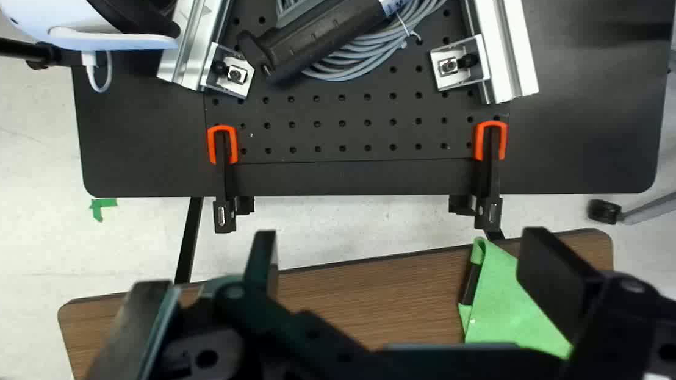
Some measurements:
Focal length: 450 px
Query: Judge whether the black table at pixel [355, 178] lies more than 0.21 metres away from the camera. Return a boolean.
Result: true
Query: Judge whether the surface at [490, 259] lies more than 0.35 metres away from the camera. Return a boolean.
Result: true
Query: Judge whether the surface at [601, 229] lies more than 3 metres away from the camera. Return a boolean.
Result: false
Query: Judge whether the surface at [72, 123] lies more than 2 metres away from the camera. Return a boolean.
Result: false
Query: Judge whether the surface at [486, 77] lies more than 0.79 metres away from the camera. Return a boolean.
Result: false
